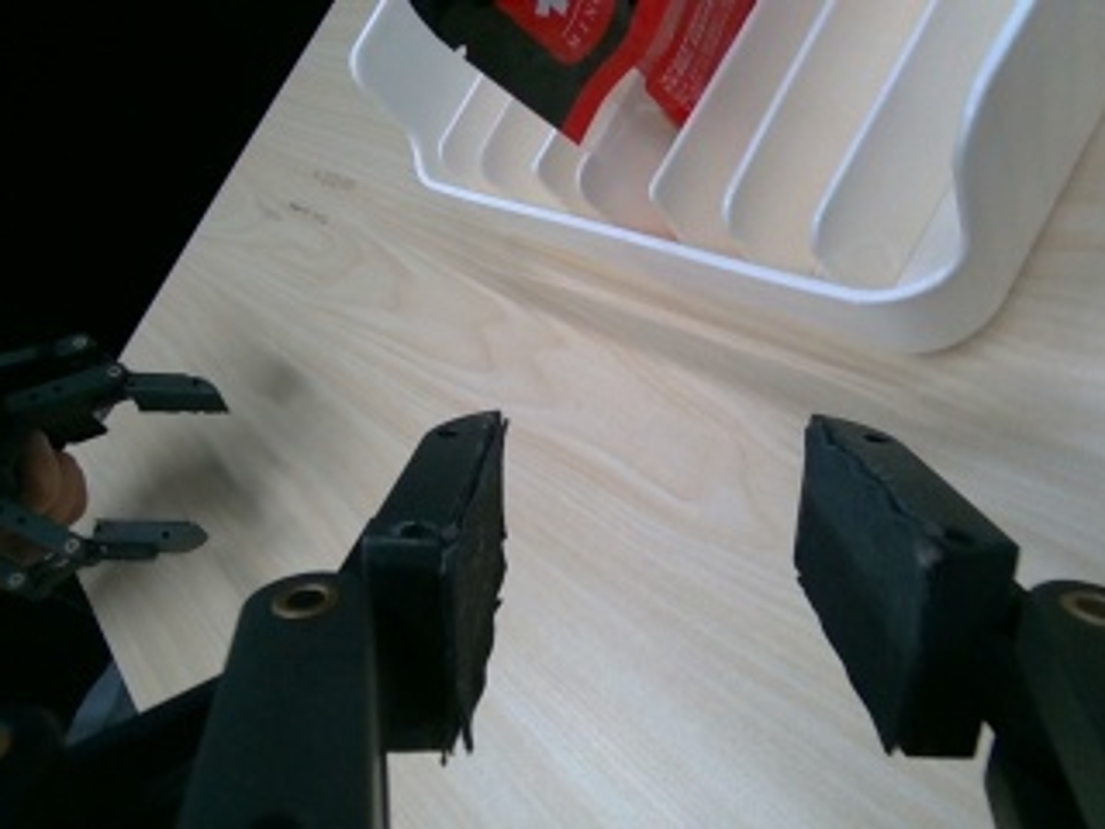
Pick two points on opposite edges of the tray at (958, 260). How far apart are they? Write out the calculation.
True size ~ 21.7 cm
Edge pixels: (419, 176), (1065, 176)
Size in pixels = 1065 - 419 = 646 px
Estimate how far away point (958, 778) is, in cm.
17.6
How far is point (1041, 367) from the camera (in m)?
0.20
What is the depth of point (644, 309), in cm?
27.9
